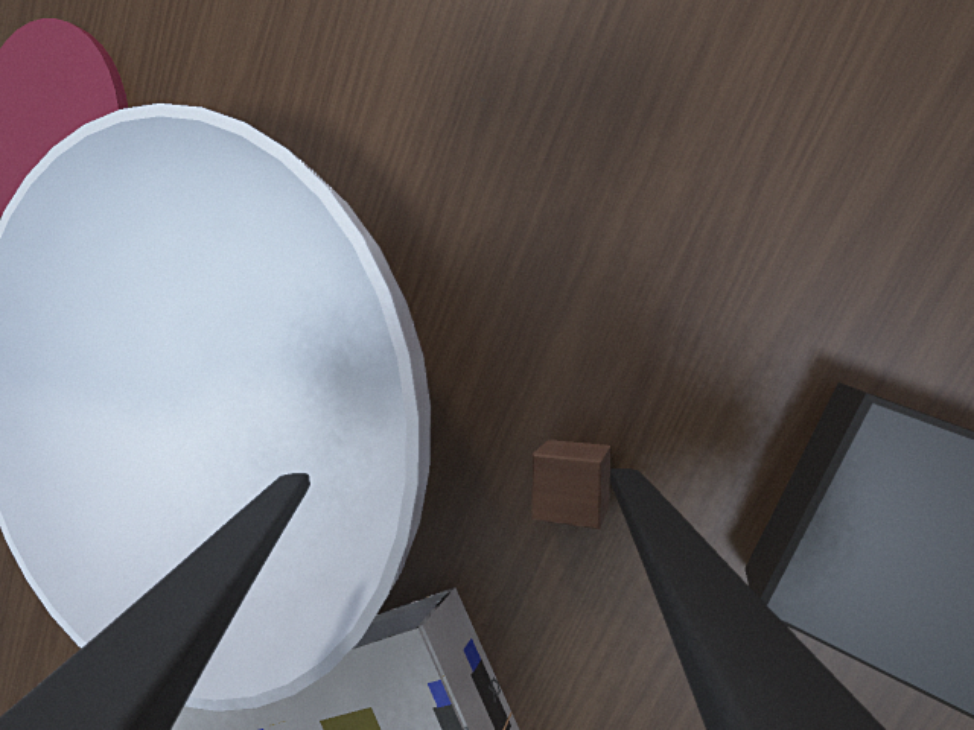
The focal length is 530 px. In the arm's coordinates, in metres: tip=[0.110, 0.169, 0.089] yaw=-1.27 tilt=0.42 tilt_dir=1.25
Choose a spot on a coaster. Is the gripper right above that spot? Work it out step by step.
Coaster: pixel (49, 93)
Going straight down, the gripper lands at: (499, 449)
Offset right in the picture ≈ -0.181 m
Offset up in the picture ≈ 0.128 m
Picture right, in the arm's axes = (cos(yaw), sin(yaw)) = (cos(-1.27), sin(-1.27)) = (0.296, -0.955)
Picture up, in the arm's axes = (-sin(yaw), cos(yaw)) = (0.955, 0.296)
Move = offset right × picture right + offset up × picture up = -0.181 × (0.296, -0.955) + 0.128 × (0.955, 0.296) = (0.069, 0.211) m
New position = tip + move = (0.110, 0.169) + (0.069, 0.211) = (0.179, 0.380) m
Distance to move = √(0.069² + 0.211²) = 0.222 m
Lined up (within 0.02 m)? 0.222 ≥ 0.02, so no
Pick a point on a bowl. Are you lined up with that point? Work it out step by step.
Bowl: pixel (204, 388)
Going straight down, the gripper lands at: (499, 449)
Offset right in the picture ≈ -0.109 m
Offset up in the picture ≈ 0.015 m
Picture right, in the arm's axes = (cos(yaw), sin(yaw)) = (cos(-1.27), sin(-1.27)) = (0.296, -0.955)
Picture up, in the arm's axes = (-sin(yaw), cos(yaw)) = (0.955, 0.296)
Move = offset right × picture right + offset up × picture up = -0.109 × (0.296, -0.955) + 0.015 × (0.955, 0.296) = (-0.018, 0.109) m
New position = tip + move = (0.110, 0.169) + (-0.018, 0.109) = (0.092, 0.278) m
Distance to move = √((-0.018)² + 0.109²) = 0.110 m
Lined up (within 0.02 m)? 0.110 ≥ 0.02, so no
